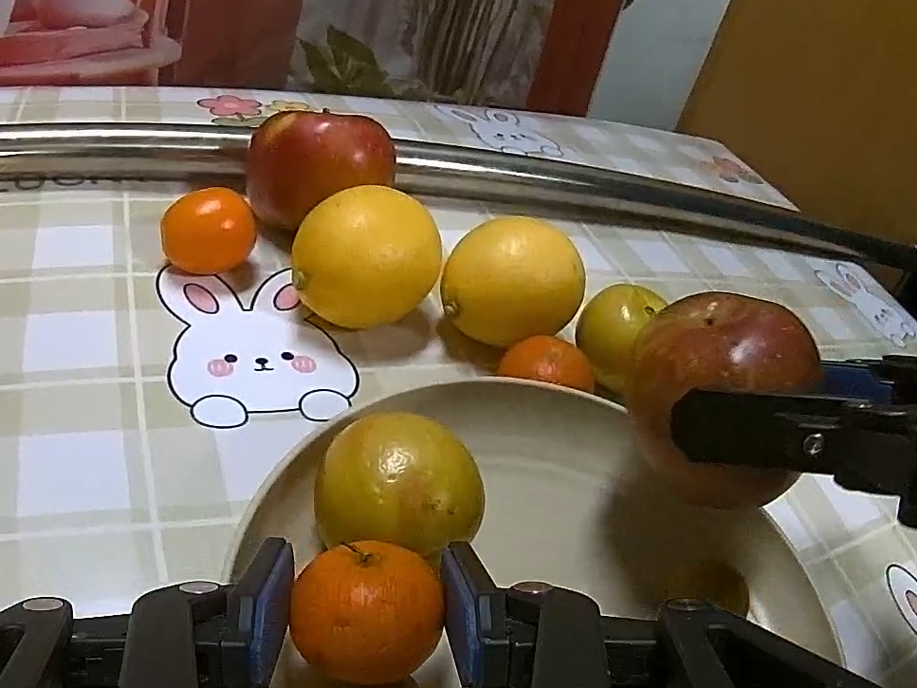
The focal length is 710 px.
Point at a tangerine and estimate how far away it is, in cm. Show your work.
Location: (210, 233)
Endpoints: (161, 239), (255, 223)
Size in pixels = √((255 − 161)² + (239 − 223)²) = 95 px
Actual size ≈ 3.9 cm
Distance = focal length × actual size / size in pixels = 710 × 3.9 / 95 = 29.1 cm
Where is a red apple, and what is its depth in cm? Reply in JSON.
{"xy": [709, 341], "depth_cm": 17.7}
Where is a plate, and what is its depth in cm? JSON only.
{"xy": [577, 511], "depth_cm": 23.5}
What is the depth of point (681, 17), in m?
1.02
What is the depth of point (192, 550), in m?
0.20
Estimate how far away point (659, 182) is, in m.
0.42
